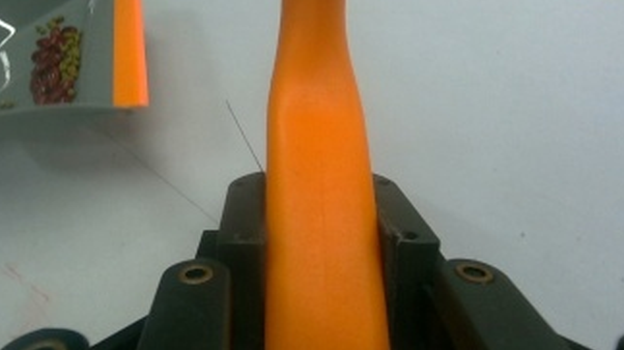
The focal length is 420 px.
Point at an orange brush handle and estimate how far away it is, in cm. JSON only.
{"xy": [327, 333], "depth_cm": 7.3}
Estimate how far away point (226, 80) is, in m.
0.293
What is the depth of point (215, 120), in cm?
27.1
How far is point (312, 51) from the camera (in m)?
0.104
